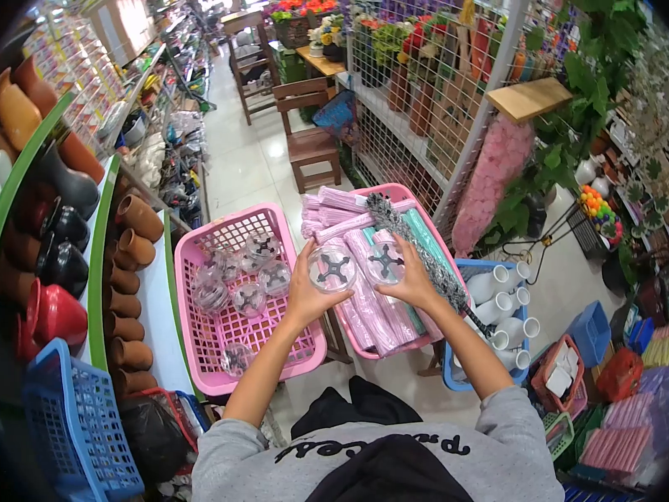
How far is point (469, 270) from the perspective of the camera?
2.719 feet

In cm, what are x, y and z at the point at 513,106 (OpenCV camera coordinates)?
(35.3, -28.7, 35.3)

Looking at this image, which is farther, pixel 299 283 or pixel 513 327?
pixel 513 327

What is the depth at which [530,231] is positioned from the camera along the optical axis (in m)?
1.413

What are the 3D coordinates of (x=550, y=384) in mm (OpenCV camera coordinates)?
(1061, 664, 788)

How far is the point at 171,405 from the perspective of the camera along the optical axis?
48.3 cm

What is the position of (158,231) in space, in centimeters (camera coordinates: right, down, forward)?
(-76.1, -8.2, 91.5)

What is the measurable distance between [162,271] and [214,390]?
0.629m

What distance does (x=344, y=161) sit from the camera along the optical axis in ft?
5.741

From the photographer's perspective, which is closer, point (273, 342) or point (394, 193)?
point (273, 342)

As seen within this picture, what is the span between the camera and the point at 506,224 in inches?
29.01

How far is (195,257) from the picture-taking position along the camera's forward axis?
0.647 m

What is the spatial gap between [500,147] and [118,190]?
1.343m

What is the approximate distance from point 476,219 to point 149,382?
124.8 centimetres

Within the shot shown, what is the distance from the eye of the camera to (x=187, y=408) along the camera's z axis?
0.574 metres

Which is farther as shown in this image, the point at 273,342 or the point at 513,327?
the point at 513,327

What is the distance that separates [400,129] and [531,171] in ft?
1.946

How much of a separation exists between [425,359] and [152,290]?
4.494ft

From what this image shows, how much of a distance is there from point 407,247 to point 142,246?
3.214 feet

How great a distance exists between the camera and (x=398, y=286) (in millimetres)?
449

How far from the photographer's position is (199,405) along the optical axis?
2.134 ft
